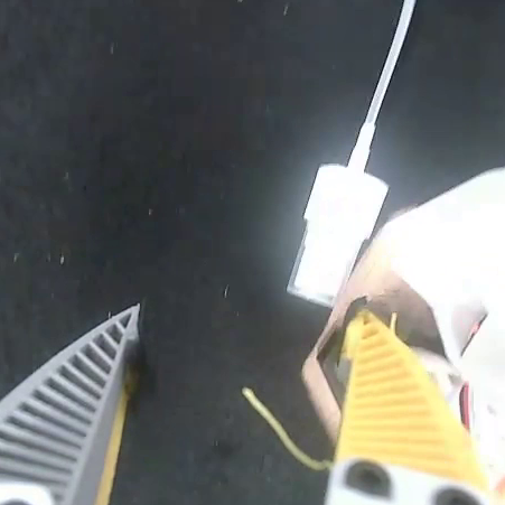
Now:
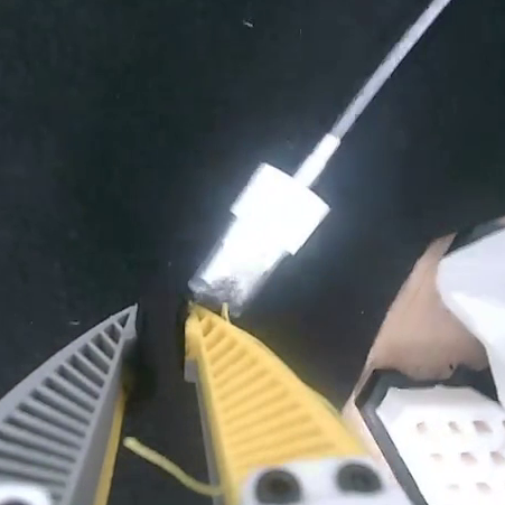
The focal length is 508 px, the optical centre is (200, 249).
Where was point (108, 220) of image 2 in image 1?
[105, 166]
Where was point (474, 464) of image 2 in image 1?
hidden
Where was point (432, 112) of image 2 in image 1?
[403, 98]
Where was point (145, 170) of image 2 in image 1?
[143, 124]
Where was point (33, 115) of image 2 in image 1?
[44, 65]
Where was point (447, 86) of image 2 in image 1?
[417, 77]
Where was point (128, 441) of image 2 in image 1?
hidden
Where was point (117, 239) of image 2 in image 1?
[112, 184]
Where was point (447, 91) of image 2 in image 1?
[417, 81]
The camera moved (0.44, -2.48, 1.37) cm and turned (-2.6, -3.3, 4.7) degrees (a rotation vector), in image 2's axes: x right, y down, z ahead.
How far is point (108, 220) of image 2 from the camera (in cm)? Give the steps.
In image 1: (105, 166)
Lens distortion: small
With the camera's turn undone = (105, 166) rotated by (2.6, 3.3, -4.7) degrees = (127, 150)
Shift in y = 150 − 220 = -70 px
Pixels from centre = 150 − 249 = -99 px
Depth = (focal length × move down − pixels from centre × move ahead) ÷ shift = (508 × (-2.48) − (-99) × 1.37) ÷ (-70) = (-1259.84 − (-135.63)) ÷ (-70) = -1124.21 ÷ (-70) = 16.1 cm
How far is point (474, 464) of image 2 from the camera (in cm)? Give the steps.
In image 1: hidden, so can't triangulate
Depth ≈ 14.9 cm
